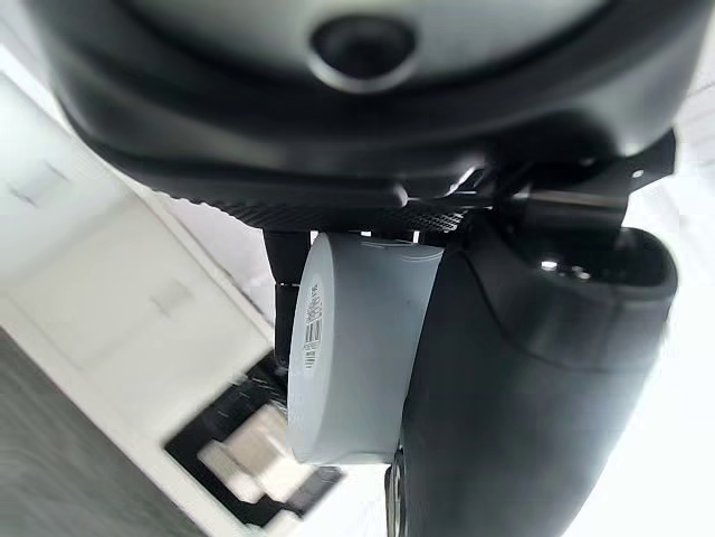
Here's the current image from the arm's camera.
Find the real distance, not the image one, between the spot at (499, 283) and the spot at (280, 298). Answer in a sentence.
Measured point to point, the spot at (499, 283) and the spot at (280, 298) are 10.1 cm apart.

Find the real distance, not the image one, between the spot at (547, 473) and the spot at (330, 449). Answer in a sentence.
Measured point to point, the spot at (547, 473) and the spot at (330, 449) are 4.8 cm apart.

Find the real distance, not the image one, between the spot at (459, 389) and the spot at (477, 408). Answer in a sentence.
Measured point to point, the spot at (459, 389) and the spot at (477, 408) are 0.5 cm apart.

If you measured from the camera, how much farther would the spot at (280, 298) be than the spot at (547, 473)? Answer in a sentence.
The front-to-back separation from the spot at (547, 473) back to the spot at (280, 298) is 7.3 cm.

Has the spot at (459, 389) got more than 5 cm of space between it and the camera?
Yes

